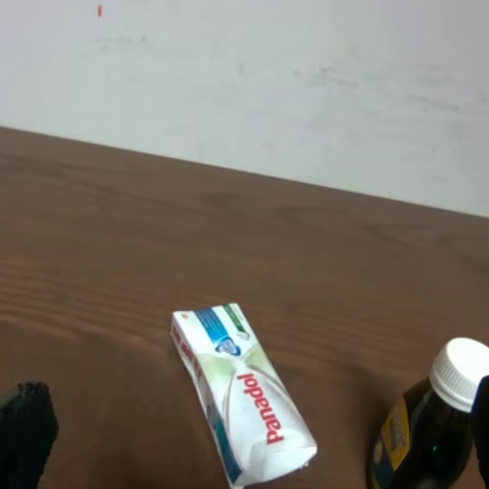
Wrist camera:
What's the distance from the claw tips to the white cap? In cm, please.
15.3 cm
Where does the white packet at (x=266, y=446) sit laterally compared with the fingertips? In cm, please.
right: 0.7 cm
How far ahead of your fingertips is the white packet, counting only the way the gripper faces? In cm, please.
9.8 cm
